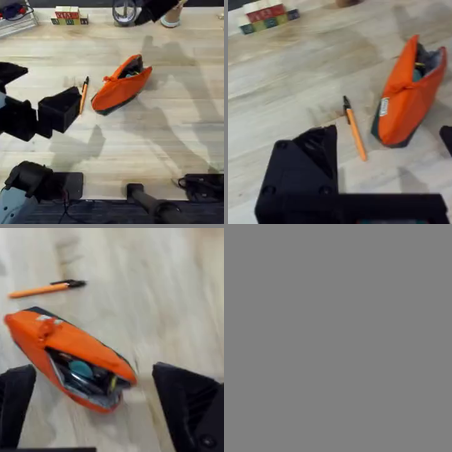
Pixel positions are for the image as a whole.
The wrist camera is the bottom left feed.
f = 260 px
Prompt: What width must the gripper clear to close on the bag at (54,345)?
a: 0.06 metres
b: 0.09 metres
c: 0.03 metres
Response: b: 0.09 metres

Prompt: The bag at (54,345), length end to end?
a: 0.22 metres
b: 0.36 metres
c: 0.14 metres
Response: a: 0.22 metres

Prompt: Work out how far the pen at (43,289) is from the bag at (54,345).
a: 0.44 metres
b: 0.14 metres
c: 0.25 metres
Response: b: 0.14 metres

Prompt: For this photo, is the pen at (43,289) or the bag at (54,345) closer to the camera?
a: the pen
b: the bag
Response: b: the bag

